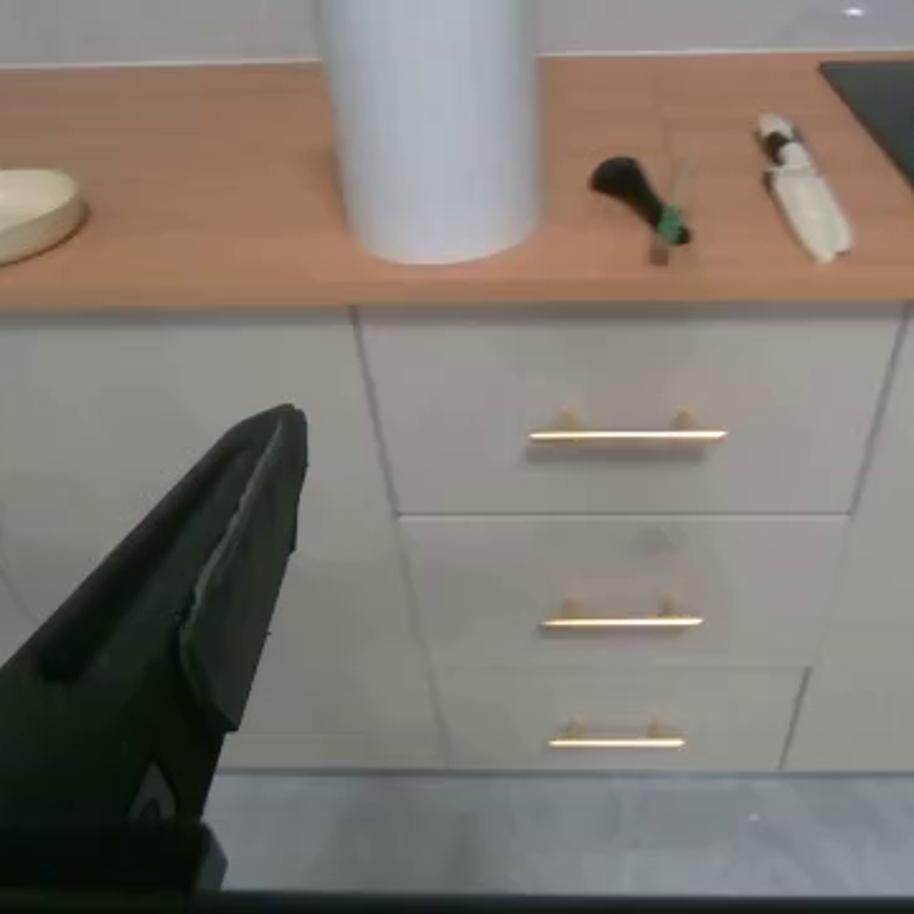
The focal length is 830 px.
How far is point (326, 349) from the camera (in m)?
0.59
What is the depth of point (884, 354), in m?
0.59
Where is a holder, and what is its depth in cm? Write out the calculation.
Location: (430, 125)
Edge pixels: (336, 134), (537, 129)
Apparent size = √((537 − 336)² + (134 − 129)²) = 201 px
Real size ≈ 12.8 cm
Distance = focal length × real size / apparent size = 830 × 12.8 / 201 = 52.9 cm
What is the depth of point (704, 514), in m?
0.69
